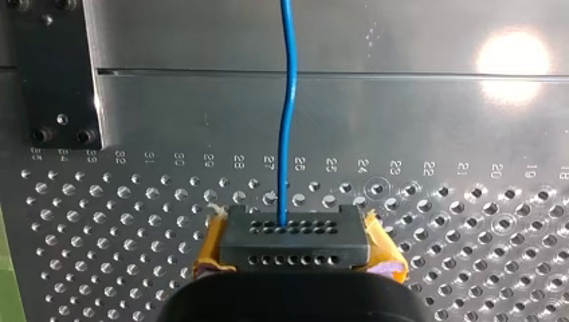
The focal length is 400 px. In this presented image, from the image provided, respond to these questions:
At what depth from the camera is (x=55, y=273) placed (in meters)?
0.30

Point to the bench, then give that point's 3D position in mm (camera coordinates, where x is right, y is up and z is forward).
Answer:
(470, 255), at (121, -55, 266)

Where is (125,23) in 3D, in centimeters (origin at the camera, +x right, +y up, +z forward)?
(-9.6, 8.9, 24.3)

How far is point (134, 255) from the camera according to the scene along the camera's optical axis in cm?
29.2

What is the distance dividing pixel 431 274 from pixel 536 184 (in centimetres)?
8.6

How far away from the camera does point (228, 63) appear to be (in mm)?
244

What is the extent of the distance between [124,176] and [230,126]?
8.2cm

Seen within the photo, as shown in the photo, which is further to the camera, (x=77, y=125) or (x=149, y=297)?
(x=149, y=297)

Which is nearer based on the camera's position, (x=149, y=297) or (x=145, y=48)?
(x=145, y=48)

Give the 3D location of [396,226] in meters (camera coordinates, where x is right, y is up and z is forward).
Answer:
(0.072, -0.035, 0.265)

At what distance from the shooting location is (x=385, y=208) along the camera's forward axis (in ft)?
0.86

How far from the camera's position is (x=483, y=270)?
268 mm

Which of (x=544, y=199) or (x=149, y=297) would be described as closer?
(x=544, y=199)

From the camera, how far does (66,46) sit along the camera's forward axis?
0.809ft

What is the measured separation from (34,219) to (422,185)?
270 millimetres

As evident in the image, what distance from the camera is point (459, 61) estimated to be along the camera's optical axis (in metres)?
0.23

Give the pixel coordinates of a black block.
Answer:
(293, 235)

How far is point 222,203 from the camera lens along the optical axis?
0.27m

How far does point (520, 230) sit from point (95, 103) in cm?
28.0
